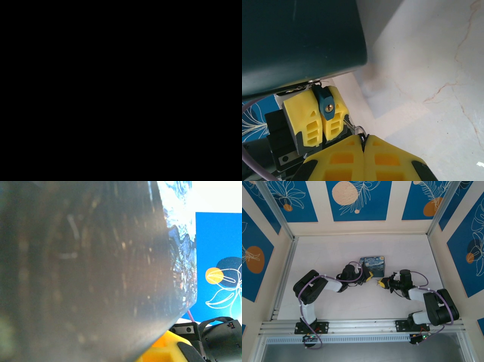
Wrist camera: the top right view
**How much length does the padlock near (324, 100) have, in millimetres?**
Approximately 32 mm.

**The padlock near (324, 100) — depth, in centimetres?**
It's roughly 12.3 cm from the lens.

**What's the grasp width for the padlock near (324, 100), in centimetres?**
1.3 cm or so.

